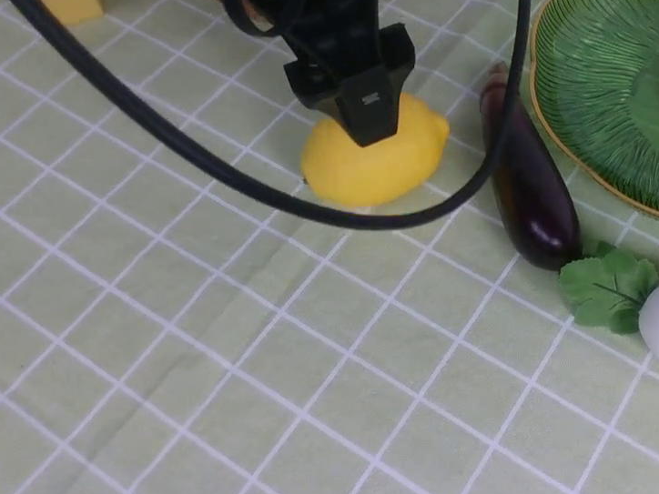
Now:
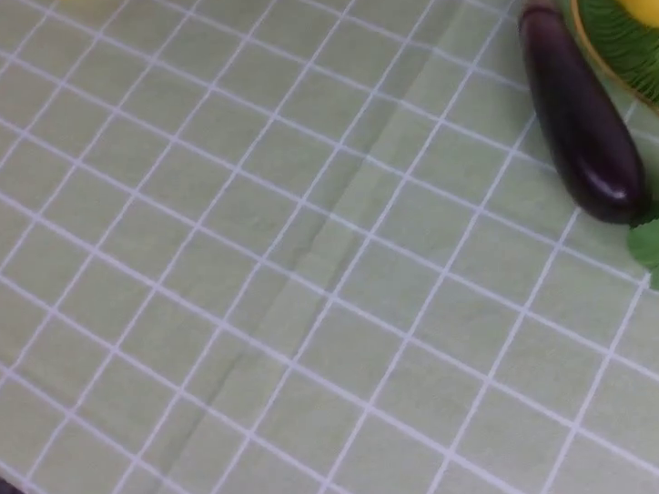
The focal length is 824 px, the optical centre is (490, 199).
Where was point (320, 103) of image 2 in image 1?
[291, 143]
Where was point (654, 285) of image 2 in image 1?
[577, 323]
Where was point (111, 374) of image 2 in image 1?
[50, 363]
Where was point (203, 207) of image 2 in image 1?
[166, 221]
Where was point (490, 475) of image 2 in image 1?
[411, 483]
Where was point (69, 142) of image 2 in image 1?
[43, 150]
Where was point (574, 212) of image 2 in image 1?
[513, 259]
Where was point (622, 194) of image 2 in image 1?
[557, 242]
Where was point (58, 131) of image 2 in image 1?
[33, 139]
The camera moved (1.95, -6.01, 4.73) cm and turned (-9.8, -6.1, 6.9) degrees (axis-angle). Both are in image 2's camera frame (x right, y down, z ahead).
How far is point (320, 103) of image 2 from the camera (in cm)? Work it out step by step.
Same point in image 1: (291, 143)
Lens distortion: small
Corrected for the turn = (291, 143) rotated by (9.8, 6.1, -6.9) degrees = (364, 21)
Shift in y = 21 − 103 = -82 px
Pixels from centre = 21 − 199 = -178 px
Depth = (focal length × move down − pixels from centre × move ahead) / shift = (824 × (-6.01) − (-178) × 4.73) / (-82) = (-4952.24 − (-841.94)) / (-82) = -4110.3 / (-82) = 50.1 cm
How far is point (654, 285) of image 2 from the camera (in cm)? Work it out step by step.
Same point in image 1: (577, 323)
Lens distortion: small
Corrected for the turn = (577, 323) rotated by (9.8, 6.1, -6.9) degrees = (672, 166)
Shift in y = 166 − 285 = -119 px
Pixels from centre = 166 − 199 = -33 px
Depth = (focal length × move down − pixels from centre × move ahead) / shift = (824 × (-6.01) − (-33) × 4.73) / (-119) = (-4952.24 − (-156.09)) / (-119) = -4796.15 / (-119) = 40.3 cm
